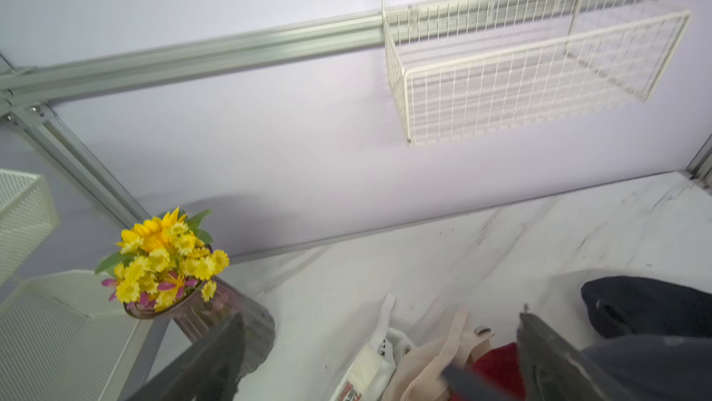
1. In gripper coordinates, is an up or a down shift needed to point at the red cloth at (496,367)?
down
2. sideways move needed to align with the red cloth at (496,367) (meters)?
0.140 m to the right
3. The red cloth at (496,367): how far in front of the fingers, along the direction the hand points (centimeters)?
13.8 cm
